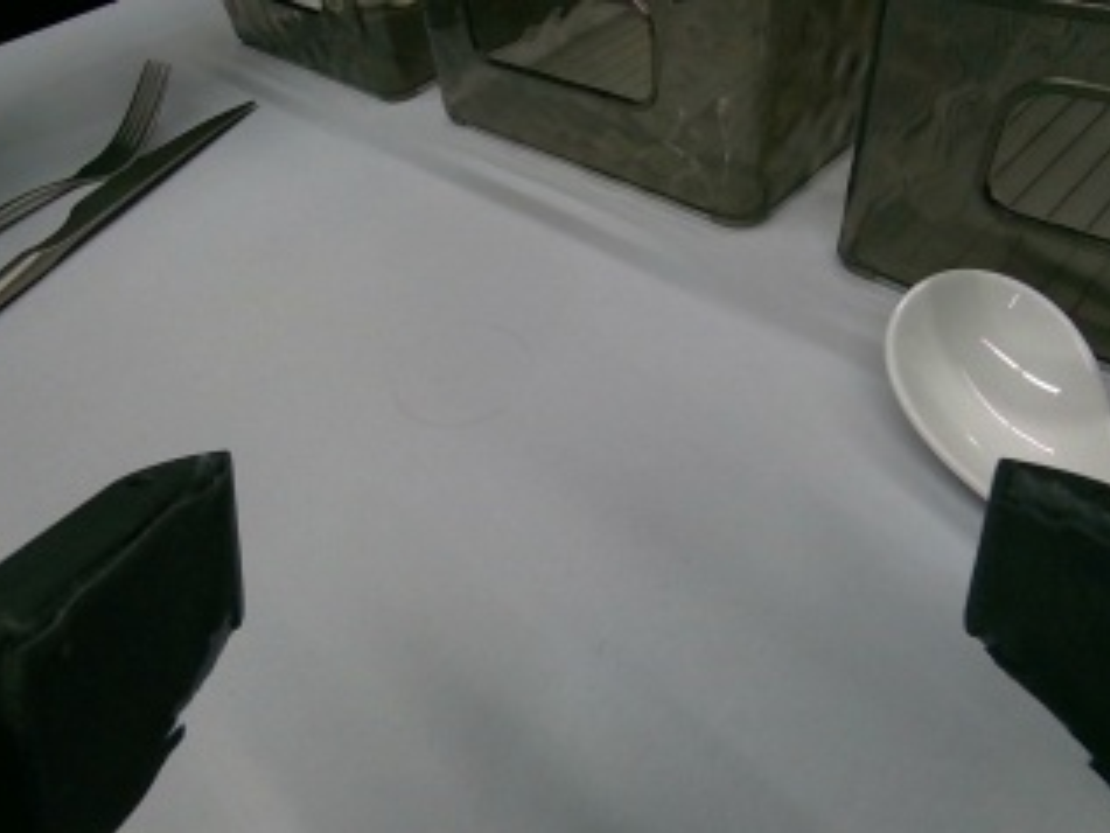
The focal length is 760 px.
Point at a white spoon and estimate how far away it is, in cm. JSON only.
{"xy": [992, 365], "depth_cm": 16.7}
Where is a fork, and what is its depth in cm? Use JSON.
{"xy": [134, 127], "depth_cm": 34.0}
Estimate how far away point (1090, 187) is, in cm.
21.9
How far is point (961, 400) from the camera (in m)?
0.166
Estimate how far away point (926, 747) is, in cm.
13.0
